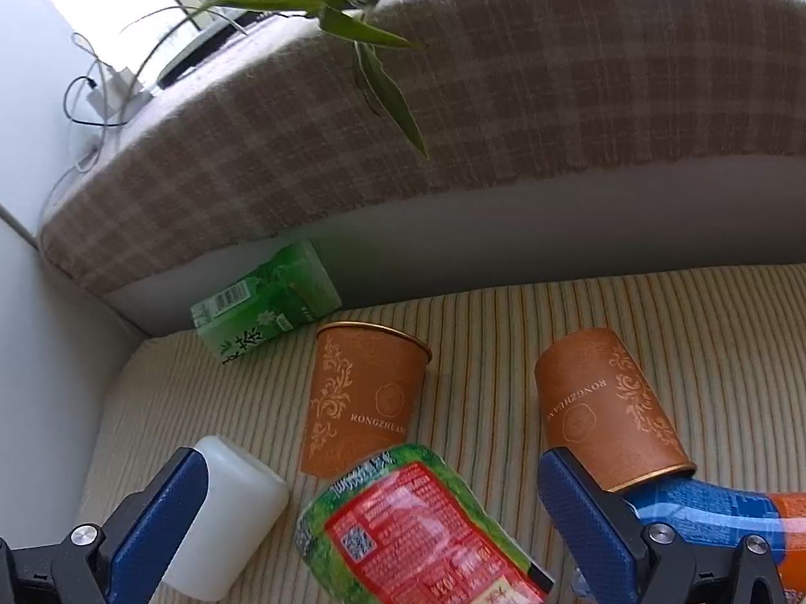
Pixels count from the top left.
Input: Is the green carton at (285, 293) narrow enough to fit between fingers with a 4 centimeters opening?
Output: no
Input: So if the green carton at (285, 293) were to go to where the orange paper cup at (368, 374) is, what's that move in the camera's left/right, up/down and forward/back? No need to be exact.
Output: right 6 centimeters, down 5 centimeters, back 9 centimeters
